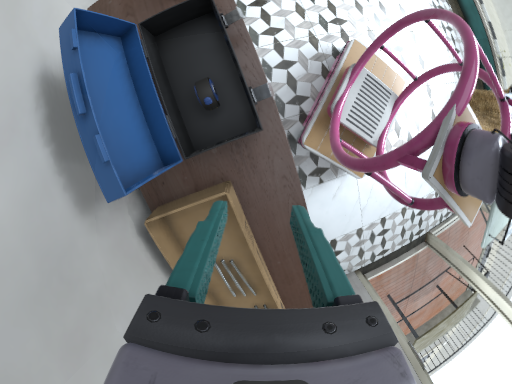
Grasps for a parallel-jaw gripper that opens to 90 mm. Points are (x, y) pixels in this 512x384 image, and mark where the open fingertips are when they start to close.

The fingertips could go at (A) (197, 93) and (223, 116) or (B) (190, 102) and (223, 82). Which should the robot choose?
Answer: B

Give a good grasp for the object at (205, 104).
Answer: [[195, 100], [220, 88]]

